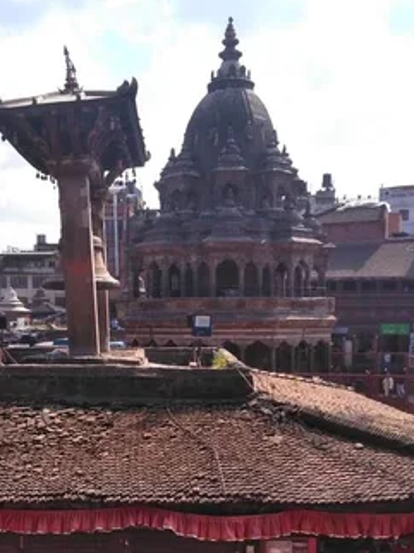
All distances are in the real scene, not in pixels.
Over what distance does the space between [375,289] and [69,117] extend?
136 feet

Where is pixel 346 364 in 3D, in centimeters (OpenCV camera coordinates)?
(828, 534, 4230)

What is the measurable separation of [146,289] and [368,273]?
17879 mm

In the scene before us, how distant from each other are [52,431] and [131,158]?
6973mm

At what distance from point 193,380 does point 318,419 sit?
172cm

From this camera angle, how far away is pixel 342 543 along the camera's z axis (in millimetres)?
8896

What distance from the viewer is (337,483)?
7492mm

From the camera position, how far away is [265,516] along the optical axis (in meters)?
7.24

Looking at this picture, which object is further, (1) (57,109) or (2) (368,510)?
(1) (57,109)

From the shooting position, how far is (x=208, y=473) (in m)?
7.59

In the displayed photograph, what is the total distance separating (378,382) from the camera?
2249 centimetres

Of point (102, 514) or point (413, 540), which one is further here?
point (413, 540)

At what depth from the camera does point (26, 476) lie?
753cm

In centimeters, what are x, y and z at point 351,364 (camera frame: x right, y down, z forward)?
(863, 536, 4252)

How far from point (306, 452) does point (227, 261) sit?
2997cm

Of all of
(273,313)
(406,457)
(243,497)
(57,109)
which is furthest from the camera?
(273,313)

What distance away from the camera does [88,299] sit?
11956 millimetres

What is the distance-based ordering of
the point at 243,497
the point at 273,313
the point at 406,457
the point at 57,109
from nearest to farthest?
the point at 243,497
the point at 406,457
the point at 57,109
the point at 273,313

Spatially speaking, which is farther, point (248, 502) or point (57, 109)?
point (57, 109)

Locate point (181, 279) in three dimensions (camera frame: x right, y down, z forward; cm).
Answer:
(-143, 17, 3843)

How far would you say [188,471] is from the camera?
7652mm

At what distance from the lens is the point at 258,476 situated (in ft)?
24.8

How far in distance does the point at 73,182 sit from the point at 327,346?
1137 inches
